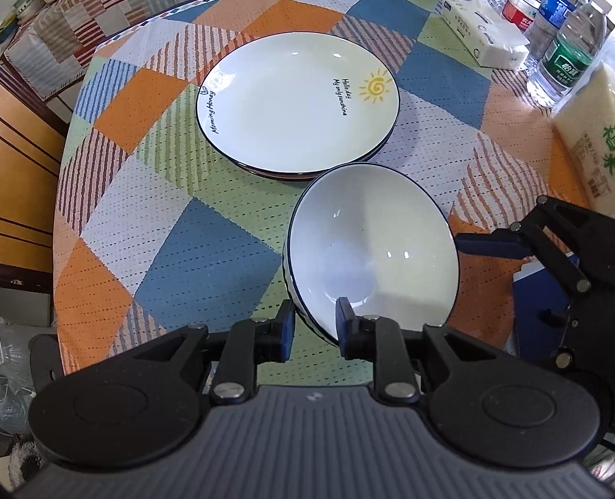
### Point <185, 323> and point <381, 447>: which is further from the camera?
point <185, 323>

### what is the distance from camera to point <235, 18> minus the distance to point <473, 286>
Use centimeters.
10.8

### Next: point <247, 339> or point <285, 68>, which is closer to the camera?
point <247, 339>

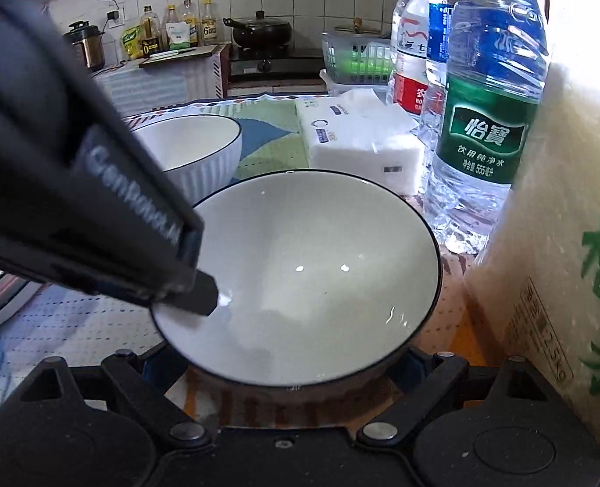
### Point <121, 99> and point <189, 406>: which is further from the camera?
point <121, 99>

### what is the distance from camera to point <210, 106> minus the distance to point <33, 352>
Use centimeters.
34.1

### Next: point <183, 21> or point <431, 44>, which is closer to the camera?
point <431, 44>

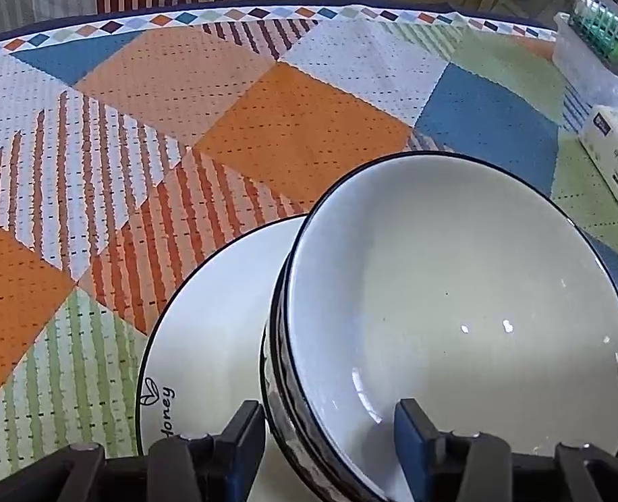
### Point <473, 403> and point <254, 107>: which is further from the camera?
point <254, 107>

### what is the distance from camera to point <581, 122> minus the distance to point <182, 297>
Use centimeters.
23.5

### Next: point <13, 175> or point <324, 75>, which is closer to the camera?
point <13, 175>

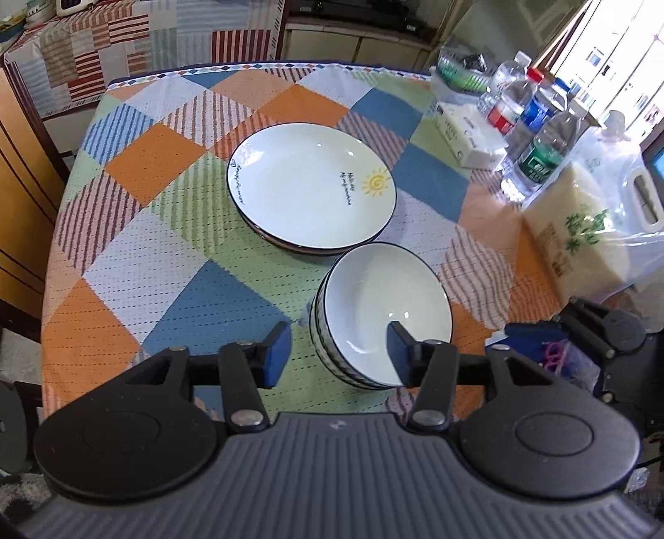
### Point <342, 106> and point <222, 279>: which is further from the camera?
point <342, 106>

### Next: point <577, 269> or point <306, 388>, which is closer to the camera?
point <306, 388>

